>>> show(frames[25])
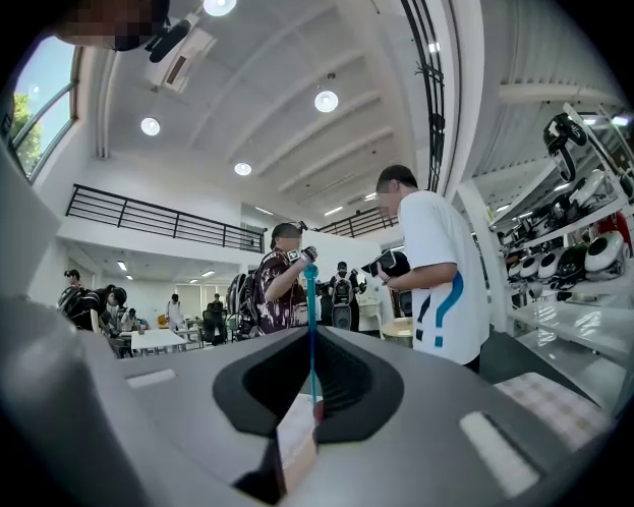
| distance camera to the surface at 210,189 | 14.1 feet |
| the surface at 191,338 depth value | 10.2 feet |
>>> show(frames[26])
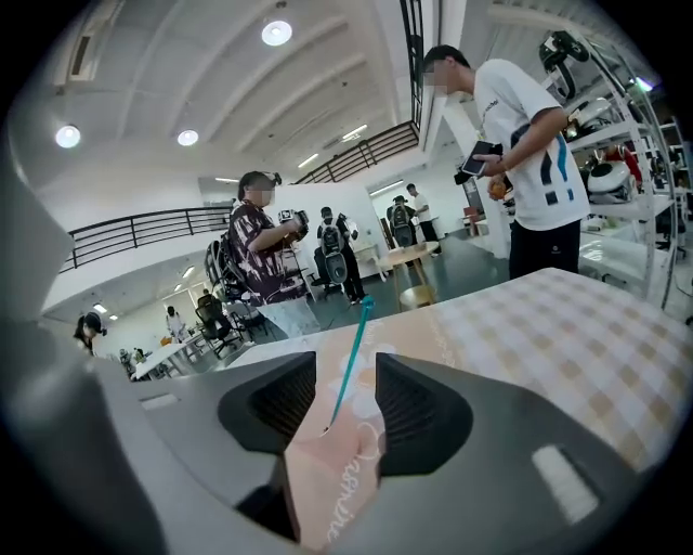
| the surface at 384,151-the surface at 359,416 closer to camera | The surface at 359,416 |
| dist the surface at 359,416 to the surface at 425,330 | 0.8 feet |
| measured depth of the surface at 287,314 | 3.1 feet |
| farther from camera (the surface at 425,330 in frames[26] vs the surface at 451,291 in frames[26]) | The surface at 451,291 in frames[26] |
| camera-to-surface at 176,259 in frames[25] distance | 11.2 feet |
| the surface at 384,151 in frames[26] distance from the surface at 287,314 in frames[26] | 16.2 feet |
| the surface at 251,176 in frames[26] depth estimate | 3.0 feet |
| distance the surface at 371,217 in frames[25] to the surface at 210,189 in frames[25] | 18.2 feet |
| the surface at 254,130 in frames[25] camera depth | 12.3 feet |
